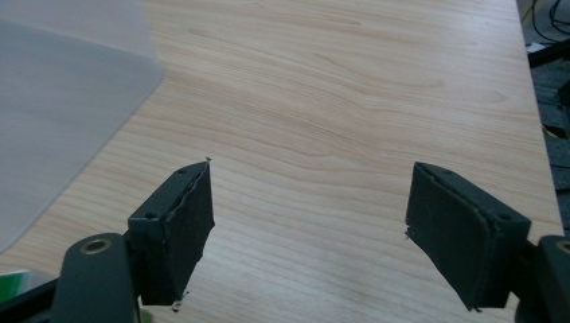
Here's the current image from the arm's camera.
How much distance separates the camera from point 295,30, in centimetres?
25.8 centimetres

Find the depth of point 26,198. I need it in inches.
6.4 inches

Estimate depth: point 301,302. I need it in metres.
0.135 metres

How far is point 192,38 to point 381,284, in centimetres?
23.6 centimetres

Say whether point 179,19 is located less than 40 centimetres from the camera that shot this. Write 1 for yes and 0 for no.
1

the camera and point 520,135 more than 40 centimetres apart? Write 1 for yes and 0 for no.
0

